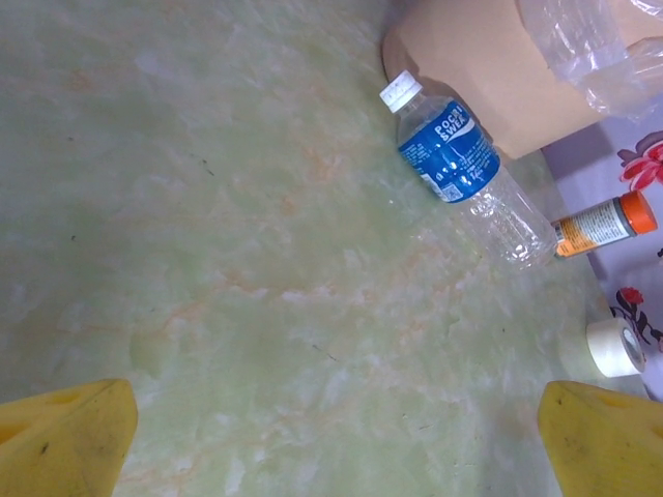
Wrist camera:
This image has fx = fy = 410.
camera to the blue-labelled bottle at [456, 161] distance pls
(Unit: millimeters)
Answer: 324 millimeters from the camera.
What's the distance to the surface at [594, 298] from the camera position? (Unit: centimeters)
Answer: Somewhere near 56.9 centimeters.
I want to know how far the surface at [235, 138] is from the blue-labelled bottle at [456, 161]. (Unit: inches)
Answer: Straight line: 6.9 inches.
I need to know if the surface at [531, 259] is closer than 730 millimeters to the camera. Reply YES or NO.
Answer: YES.
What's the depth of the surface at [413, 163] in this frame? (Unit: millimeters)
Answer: It's roughly 344 millimeters from the lens.
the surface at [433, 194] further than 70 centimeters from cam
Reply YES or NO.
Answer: NO.
